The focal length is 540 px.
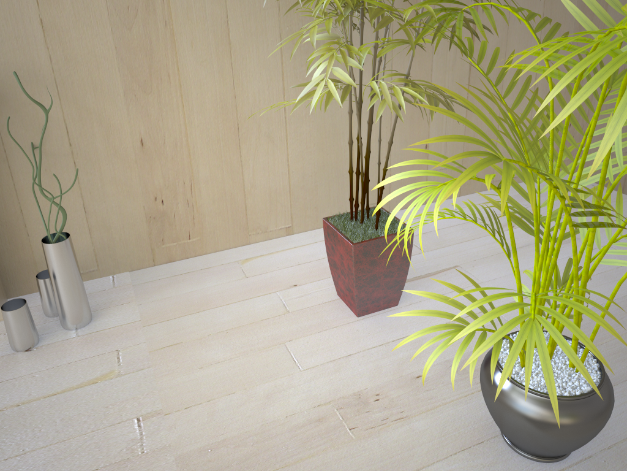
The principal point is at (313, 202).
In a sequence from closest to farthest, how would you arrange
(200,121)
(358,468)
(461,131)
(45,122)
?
(358,468) < (45,122) < (200,121) < (461,131)

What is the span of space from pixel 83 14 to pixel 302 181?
36.7 inches

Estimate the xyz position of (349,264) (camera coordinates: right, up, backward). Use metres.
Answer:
(0.10, -0.17, -1.54)

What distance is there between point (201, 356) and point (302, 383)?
0.30 m

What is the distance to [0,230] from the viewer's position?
5.63 feet

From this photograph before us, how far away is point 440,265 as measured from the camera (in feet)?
6.19

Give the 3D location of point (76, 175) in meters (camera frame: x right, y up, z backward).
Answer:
(-0.65, 0.07, -1.48)

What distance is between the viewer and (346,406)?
1.30 meters

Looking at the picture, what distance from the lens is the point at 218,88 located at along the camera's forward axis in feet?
6.02

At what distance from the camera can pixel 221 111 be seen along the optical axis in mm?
1868

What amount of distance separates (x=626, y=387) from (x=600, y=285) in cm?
48

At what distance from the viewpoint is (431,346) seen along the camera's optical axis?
4.89 ft

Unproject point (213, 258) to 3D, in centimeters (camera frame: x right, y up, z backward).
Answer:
(-37, -20, -200)

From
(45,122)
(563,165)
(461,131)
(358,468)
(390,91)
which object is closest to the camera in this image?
(563,165)

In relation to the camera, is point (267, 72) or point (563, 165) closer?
point (563, 165)

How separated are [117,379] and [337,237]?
27.6 inches

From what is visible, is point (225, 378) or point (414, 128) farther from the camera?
point (414, 128)

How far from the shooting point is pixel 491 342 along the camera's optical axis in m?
0.85

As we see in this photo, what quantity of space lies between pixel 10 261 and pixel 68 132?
468mm

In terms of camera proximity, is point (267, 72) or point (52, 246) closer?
point (52, 246)

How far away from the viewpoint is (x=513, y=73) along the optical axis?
2.32 m

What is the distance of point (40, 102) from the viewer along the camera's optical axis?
163 cm

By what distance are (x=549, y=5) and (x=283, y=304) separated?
1.68 meters
